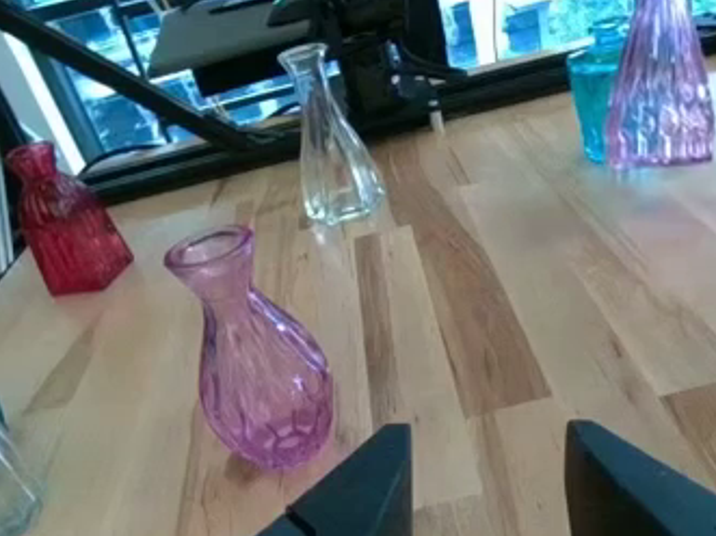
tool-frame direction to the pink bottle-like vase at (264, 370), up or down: down
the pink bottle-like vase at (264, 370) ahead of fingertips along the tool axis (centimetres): 18.4
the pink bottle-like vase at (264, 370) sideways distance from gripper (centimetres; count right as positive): -8.0
